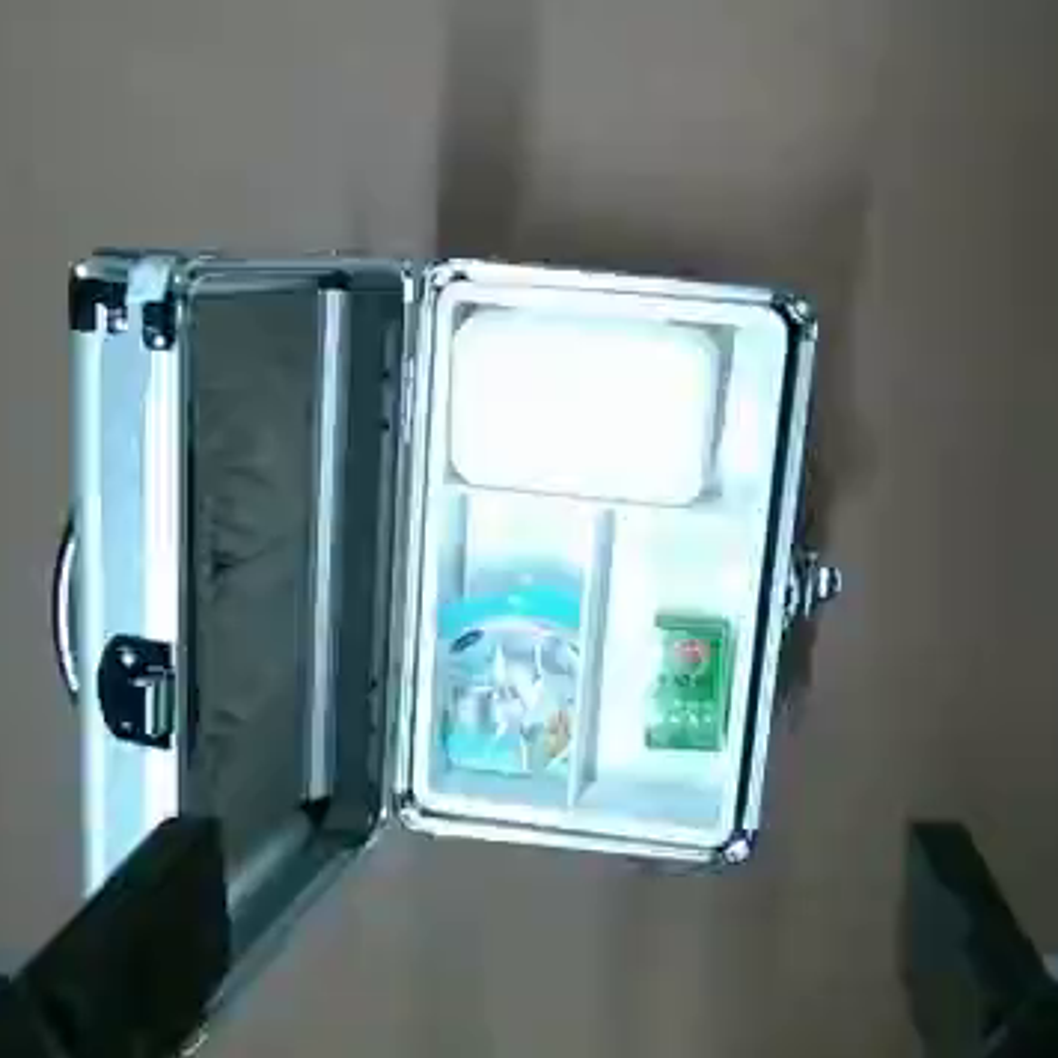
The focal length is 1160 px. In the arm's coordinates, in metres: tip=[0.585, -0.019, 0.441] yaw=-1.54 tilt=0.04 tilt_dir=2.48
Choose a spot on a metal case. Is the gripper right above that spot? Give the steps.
Metal case: at (432, 551)
Where the gripper would land: (646, 460)
Error right in the picture ≈ -0.094 m
Error up in the picture ≈ -0.041 m
Picture right, in the arm's axes = (cos(yaw), sin(yaw)) = (cos(-1.54), sin(-1.54)) = (0.031, -1.000)
Picture up, in the arm's axes = (-sin(yaw), cos(yaw)) = (1.000, 0.031)
Move = error right * picture right + error up * picture up = -0.094 * (0.031, -1.000) + (-0.041) * (1.000, 0.031) = (-0.044, 0.093) m
New position = tip + move = (0.585, -0.019) + (-0.044, 0.093) = (0.541, 0.074) m
Distance to move = sqrt((-0.044)^2 + 0.093^2) = 0.103 m
Lined up (within 0.02 m)? 0.103 >= 0.02, so no
